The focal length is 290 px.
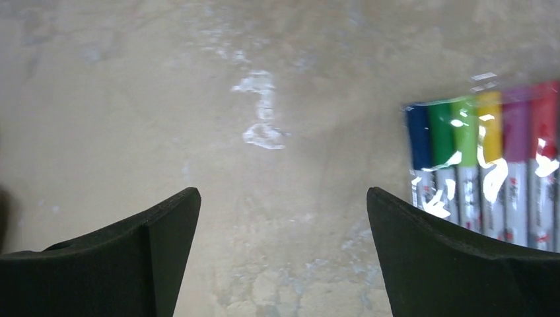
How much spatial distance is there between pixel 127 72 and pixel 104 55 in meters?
0.028

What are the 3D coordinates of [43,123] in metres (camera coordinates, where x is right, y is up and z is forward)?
(-0.246, 0.040, 0.288)

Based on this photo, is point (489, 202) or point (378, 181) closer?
point (489, 202)

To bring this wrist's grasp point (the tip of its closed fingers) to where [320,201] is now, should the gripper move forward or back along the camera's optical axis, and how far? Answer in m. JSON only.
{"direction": "forward", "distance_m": 0.068}

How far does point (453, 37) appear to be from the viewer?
16.7cm

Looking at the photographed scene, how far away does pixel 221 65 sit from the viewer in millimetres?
215

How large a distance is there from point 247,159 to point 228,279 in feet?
0.392

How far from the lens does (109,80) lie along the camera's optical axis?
250mm

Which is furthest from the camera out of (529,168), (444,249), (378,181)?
(378,181)

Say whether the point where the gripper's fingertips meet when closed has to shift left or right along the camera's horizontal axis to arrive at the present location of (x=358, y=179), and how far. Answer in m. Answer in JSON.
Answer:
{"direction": "right", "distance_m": 0.053}

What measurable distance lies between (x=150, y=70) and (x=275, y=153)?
125 millimetres

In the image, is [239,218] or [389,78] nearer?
[389,78]

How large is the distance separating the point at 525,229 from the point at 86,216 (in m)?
0.381

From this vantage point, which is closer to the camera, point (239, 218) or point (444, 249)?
point (444, 249)

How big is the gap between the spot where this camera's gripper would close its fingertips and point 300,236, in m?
0.093

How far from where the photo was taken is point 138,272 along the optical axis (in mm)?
88

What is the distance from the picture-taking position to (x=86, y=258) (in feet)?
0.214

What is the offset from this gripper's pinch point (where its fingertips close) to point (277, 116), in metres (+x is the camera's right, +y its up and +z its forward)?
(-0.005, 0.050, 0.062)

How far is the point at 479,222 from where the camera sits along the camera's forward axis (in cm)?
17.6

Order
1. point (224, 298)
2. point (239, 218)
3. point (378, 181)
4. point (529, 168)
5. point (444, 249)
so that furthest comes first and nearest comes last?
point (224, 298) → point (239, 218) → point (378, 181) → point (529, 168) → point (444, 249)

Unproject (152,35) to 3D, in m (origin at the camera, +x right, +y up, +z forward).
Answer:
(-0.106, 0.102, 0.226)

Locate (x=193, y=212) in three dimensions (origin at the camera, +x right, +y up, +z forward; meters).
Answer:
(-0.045, -0.024, 0.139)

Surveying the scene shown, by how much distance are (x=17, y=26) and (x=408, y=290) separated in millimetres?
379

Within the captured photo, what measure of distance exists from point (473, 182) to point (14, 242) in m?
0.497

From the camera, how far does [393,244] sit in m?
0.114

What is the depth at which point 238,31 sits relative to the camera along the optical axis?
0.672ft

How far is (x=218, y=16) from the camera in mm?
206
